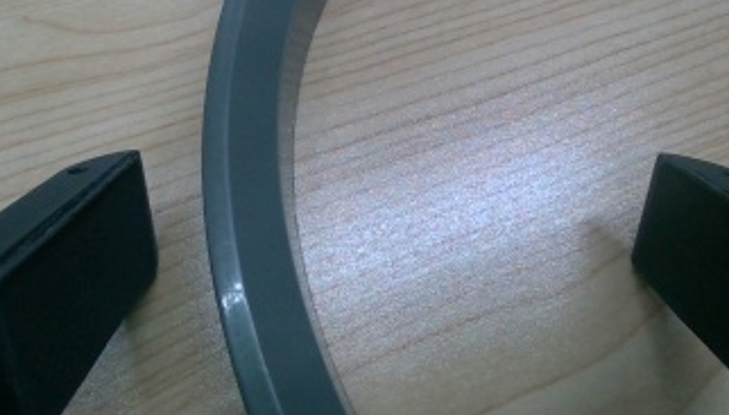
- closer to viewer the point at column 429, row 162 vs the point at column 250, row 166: The point at column 250, row 166
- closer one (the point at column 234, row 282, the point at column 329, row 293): The point at column 234, row 282
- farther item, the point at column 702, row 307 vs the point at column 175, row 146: The point at column 175, row 146
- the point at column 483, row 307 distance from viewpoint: 9 centimetres
